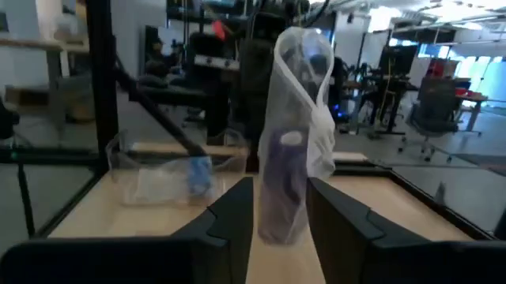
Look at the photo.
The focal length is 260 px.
### Starting from the current fingertip position, how should the arm move in the gripper frame to reach the bag @ (297,139)? In metres, please.
Right 0.014 m, then up 0.006 m, then forward 0.043 m.

